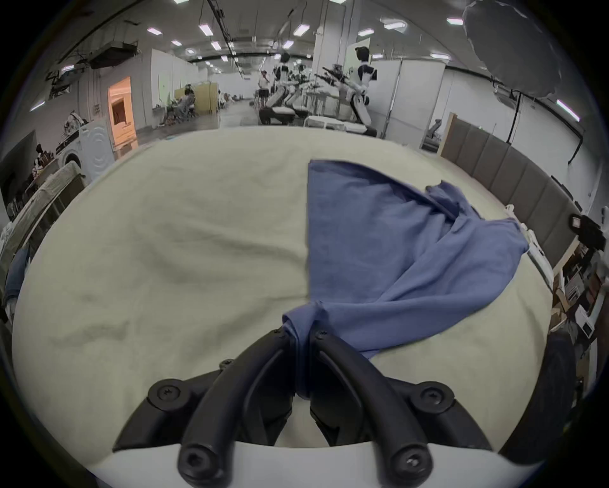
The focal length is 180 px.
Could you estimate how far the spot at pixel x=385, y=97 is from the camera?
98.8 inches

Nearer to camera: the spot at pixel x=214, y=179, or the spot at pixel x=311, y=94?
the spot at pixel x=214, y=179

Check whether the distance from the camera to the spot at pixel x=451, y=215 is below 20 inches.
yes

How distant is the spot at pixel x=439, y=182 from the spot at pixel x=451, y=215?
9.9 inches

